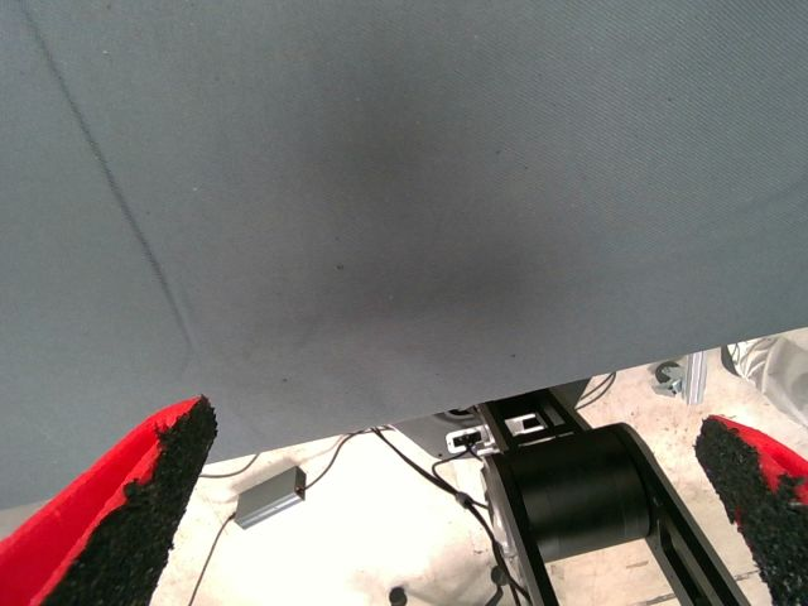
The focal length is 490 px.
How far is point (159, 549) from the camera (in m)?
0.075
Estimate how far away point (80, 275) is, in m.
0.188
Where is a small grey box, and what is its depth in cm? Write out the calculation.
Pixel: (282, 491)
Opposite edges: (235, 514), (304, 480)
Apparent size = √((304 - 235)² + (514 - 480)²) = 77 px
Actual size ≈ 22.5 cm
Distance = focal length · actual size / apparent size = 490 · 22.5 / 77 = 143.2 cm
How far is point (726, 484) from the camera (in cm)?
8.8
